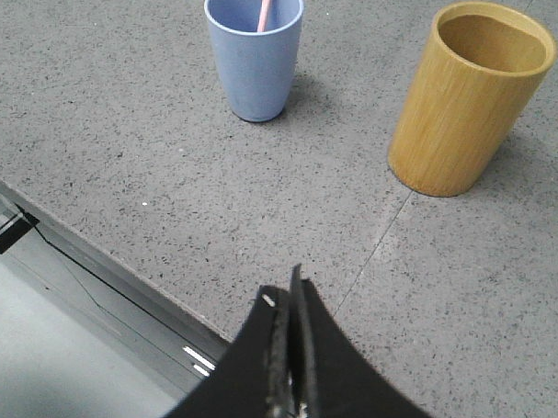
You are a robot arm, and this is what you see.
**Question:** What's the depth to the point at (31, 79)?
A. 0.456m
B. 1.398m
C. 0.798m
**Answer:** A.

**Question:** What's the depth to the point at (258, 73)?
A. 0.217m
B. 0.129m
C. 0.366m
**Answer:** C.

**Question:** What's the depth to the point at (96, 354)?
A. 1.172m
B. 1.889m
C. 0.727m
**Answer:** A.

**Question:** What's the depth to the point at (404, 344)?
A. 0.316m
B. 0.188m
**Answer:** A.

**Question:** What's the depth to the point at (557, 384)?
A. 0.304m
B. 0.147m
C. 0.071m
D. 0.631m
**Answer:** A.

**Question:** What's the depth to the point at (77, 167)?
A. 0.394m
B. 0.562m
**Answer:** A.

